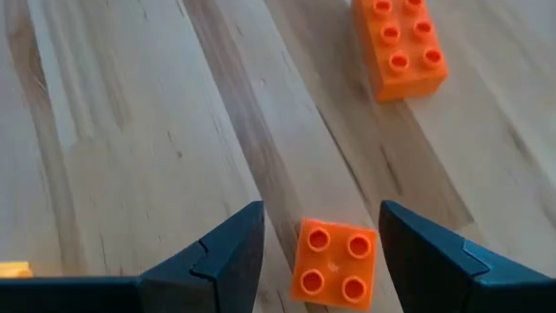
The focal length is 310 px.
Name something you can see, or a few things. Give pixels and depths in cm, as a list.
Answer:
- longer orange block [398, 36]: 14.6 cm
- small square orange block [333, 262]: 12.3 cm

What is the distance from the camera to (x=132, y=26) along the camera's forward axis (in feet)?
0.616

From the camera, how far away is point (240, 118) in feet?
0.542

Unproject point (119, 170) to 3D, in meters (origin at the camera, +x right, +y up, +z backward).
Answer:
(-0.080, -0.007, -0.163)

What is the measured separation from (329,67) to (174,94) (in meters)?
0.086

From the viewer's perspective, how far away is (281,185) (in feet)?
0.503

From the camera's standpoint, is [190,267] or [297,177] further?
[297,177]

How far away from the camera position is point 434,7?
0.175 meters

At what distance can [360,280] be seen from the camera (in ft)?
0.383

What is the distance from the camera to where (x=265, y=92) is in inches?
6.64

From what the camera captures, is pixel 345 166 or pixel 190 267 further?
pixel 345 166

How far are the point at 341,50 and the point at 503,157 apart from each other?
3.94 inches

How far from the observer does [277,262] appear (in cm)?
14.3

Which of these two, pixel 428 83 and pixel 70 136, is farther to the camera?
pixel 70 136

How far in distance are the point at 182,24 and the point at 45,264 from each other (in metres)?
0.143

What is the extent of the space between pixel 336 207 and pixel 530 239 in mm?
91

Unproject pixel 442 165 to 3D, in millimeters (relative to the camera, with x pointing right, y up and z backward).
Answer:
(82, -5, -150)

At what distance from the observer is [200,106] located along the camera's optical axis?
0.169 metres
